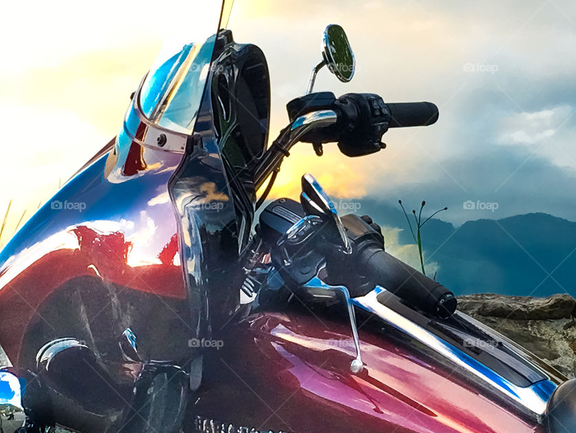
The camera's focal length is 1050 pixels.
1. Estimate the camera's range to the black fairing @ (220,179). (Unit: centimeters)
Close to 132.5 cm.
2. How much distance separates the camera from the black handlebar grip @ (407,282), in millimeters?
It's roughly 1324 mm from the lens.
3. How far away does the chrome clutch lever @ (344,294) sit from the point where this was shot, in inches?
Its depth is about 52.1 in.
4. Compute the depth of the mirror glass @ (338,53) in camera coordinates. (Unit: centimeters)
About 143.6 cm.
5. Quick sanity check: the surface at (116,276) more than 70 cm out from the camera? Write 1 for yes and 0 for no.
1
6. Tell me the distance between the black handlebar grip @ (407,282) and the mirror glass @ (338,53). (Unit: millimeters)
It comes to 340 mm.
